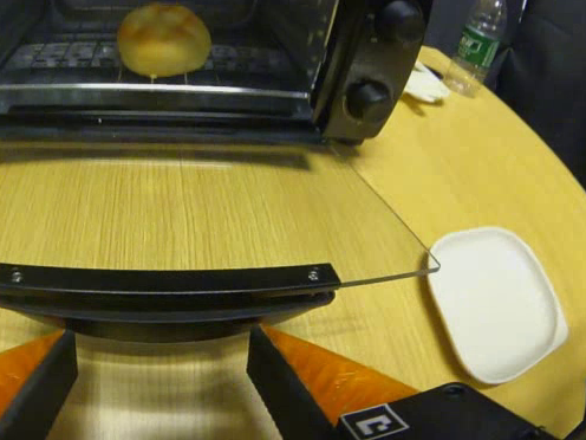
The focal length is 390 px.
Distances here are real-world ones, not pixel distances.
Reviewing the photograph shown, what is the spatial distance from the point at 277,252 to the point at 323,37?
168 millimetres

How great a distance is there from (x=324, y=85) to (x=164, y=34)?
0.392 ft

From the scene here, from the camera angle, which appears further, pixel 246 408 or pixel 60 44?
pixel 60 44

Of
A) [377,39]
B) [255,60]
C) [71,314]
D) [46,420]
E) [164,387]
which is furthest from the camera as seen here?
[255,60]

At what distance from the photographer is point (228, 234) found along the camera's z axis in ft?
0.738

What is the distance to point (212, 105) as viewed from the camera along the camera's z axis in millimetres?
251

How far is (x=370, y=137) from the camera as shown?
0.303m

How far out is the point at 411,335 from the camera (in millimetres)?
215

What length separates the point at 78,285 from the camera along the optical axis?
11.4cm

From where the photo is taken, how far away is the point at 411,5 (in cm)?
20.5

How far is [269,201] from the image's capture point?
0.254m

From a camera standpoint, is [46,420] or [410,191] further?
[410,191]

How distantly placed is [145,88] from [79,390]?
21.6 centimetres

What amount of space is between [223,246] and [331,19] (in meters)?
0.184

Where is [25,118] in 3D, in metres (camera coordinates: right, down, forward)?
(-0.177, -0.076, 0.198)

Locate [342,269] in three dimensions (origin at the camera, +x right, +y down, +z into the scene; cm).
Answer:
(3.2, 3.4, 23.3)

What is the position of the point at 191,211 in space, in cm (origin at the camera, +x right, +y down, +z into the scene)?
(-6.3, -0.6, 22.9)

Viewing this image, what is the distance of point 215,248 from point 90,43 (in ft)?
0.732

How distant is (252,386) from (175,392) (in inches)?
1.46

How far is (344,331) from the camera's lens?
204 millimetres

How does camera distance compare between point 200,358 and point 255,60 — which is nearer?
point 200,358

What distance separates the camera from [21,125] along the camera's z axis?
19.6 centimetres

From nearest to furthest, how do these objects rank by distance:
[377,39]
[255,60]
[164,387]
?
[164,387] → [377,39] → [255,60]
